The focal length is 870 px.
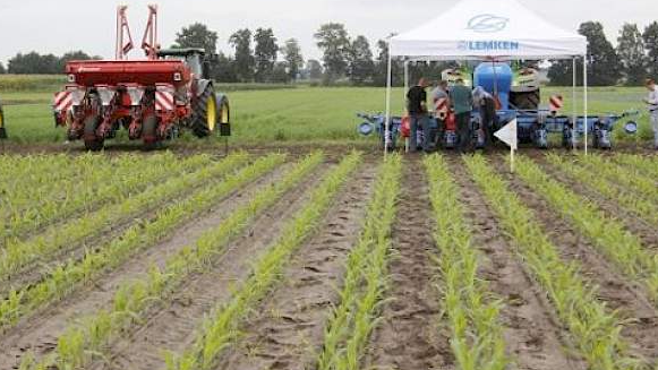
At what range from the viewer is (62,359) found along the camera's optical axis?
438 centimetres

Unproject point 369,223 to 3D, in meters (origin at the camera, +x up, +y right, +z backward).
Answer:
(-0.35, 0.37, -7.93)

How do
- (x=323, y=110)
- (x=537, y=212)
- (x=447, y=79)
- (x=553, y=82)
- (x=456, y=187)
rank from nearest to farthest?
1. (x=537, y=212)
2. (x=456, y=187)
3. (x=447, y=79)
4. (x=323, y=110)
5. (x=553, y=82)

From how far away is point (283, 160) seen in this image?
1507cm

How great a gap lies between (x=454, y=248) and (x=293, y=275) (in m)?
1.38

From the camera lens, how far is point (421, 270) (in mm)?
6358

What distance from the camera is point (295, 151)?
16983 millimetres

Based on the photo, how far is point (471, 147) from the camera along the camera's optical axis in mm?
15890

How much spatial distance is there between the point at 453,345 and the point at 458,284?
4.97ft

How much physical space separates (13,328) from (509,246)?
13.1 feet

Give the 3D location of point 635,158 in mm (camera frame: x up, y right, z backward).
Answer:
(426, 5009, -14056)

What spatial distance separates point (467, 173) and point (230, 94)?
1752 inches

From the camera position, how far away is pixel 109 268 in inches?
258

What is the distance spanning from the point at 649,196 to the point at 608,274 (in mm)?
4190

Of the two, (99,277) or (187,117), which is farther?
(187,117)

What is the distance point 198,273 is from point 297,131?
1397 cm

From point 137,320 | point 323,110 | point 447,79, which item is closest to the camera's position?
point 137,320

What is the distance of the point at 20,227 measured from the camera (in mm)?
8246

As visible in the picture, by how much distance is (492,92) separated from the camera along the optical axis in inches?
662

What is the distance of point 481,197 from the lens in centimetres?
1009

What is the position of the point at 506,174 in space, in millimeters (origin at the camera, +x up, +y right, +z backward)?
(146, 2539, -12323)

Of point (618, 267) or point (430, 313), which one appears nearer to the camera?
point (430, 313)

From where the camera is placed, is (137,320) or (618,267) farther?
(618,267)
